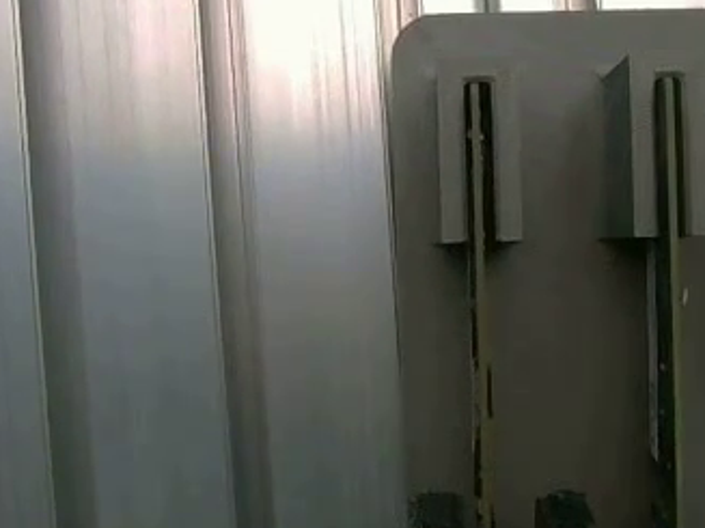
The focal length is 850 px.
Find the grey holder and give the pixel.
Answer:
(574,367)

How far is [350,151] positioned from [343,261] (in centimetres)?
2.4

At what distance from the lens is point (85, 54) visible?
19.4 centimetres

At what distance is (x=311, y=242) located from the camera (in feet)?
0.621

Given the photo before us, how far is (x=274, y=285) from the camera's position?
0.190 m

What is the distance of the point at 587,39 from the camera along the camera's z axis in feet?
0.583

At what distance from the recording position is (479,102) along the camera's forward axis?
0.519ft

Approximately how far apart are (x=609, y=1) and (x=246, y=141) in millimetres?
86

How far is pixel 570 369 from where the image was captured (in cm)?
17.8

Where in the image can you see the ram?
(481, 326)

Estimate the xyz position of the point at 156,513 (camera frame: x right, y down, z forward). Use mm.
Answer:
(-43, 55, 193)

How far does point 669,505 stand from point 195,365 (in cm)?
10.5

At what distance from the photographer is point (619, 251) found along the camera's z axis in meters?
0.177

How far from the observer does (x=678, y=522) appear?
0.531 feet

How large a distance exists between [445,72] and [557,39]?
3.4 centimetres

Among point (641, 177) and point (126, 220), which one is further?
point (126, 220)

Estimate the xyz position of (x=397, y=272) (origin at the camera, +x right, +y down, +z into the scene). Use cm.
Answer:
(1.0, 0.2, 18.5)
